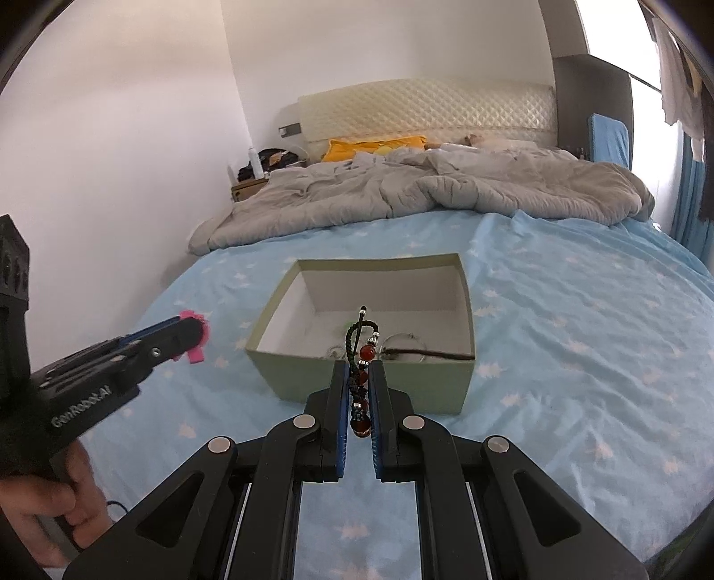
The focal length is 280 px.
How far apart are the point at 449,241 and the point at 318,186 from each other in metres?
0.54

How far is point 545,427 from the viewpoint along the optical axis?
232mm

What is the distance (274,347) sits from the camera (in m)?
0.34

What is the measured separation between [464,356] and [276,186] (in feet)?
3.58

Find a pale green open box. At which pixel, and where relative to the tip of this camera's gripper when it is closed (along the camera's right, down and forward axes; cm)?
(285, 370), offset (-7.5, 4.2, 15.4)

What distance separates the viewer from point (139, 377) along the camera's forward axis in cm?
9.2

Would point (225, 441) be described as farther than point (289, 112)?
No

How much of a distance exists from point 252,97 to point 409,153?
1.33m

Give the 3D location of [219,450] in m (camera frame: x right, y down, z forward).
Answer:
(-0.038, 0.043, 0.061)

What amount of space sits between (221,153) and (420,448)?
6.173ft

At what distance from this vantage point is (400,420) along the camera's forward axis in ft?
0.26

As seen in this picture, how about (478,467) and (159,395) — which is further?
(159,395)

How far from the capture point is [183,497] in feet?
0.15

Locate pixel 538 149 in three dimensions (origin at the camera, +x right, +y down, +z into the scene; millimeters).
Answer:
(906, -728, 978)

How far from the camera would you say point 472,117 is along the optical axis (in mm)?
1290

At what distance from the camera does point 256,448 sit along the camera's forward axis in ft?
0.23

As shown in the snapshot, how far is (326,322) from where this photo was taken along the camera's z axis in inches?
17.45
